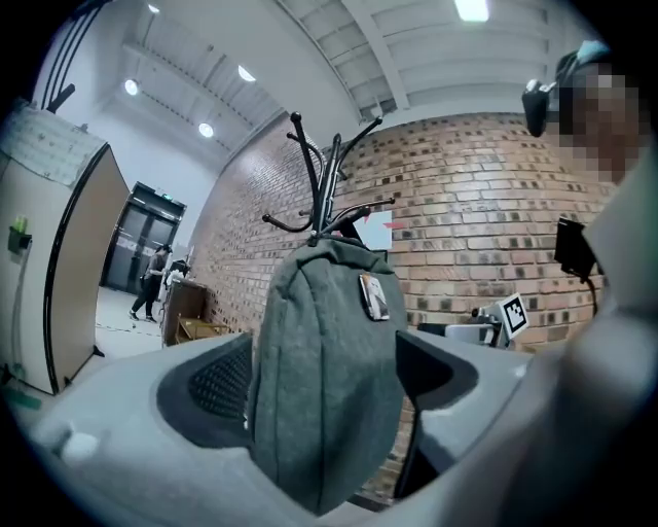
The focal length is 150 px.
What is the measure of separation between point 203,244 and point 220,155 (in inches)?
168.31

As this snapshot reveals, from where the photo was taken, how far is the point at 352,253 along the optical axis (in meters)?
0.225

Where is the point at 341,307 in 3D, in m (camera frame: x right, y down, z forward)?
(0.013, 0.050, 0.167)

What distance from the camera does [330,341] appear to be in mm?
142

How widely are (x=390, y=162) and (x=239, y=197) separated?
89.04 inches

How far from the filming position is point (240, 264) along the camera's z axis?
56.86 inches

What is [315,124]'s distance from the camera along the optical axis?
1.075 metres

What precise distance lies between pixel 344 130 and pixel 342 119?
0.296 ft

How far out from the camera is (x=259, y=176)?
192.9cm

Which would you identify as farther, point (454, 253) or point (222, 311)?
point (222, 311)

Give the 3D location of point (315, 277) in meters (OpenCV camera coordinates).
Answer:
(-0.016, 0.016, 0.165)

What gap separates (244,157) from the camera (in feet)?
10.203

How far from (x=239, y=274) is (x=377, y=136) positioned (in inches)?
67.19

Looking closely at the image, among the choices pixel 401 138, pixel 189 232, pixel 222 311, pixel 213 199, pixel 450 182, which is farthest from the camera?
pixel 189 232

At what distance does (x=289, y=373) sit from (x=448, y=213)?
0.808 metres

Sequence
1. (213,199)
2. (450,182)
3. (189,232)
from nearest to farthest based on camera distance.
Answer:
1. (450,182)
2. (213,199)
3. (189,232)

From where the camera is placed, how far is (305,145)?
0.260m

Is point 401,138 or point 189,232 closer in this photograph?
point 401,138

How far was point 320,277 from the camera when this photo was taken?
0.168 m

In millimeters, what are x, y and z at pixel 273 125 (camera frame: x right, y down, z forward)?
(-1320, -3250, 2845)

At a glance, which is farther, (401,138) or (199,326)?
(199,326)

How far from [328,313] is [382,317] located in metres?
0.090

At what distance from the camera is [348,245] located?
220 millimetres
